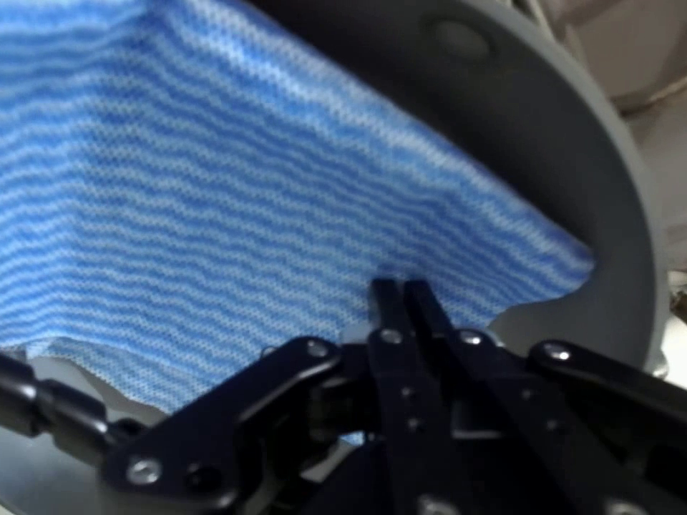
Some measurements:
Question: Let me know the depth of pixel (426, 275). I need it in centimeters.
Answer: 16.7 centimeters.

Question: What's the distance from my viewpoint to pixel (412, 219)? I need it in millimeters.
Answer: 157 millimeters.

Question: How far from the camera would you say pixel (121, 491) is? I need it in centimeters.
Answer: 7.7 centimeters.

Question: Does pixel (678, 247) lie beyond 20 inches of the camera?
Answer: No.

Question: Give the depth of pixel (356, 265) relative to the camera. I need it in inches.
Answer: 6.6 inches.

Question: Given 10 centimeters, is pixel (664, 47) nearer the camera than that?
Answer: No.

